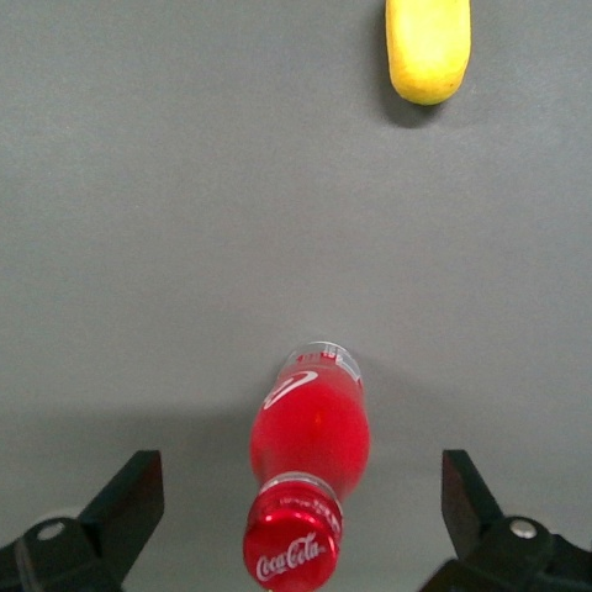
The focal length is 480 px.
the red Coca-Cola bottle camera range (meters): 0.17
